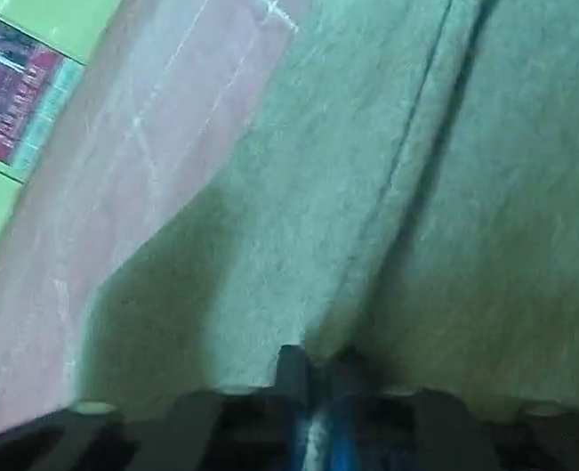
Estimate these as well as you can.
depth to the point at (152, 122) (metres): 0.48
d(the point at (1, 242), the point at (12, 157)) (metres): 0.73
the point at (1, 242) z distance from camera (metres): 1.25
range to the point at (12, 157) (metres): 1.88
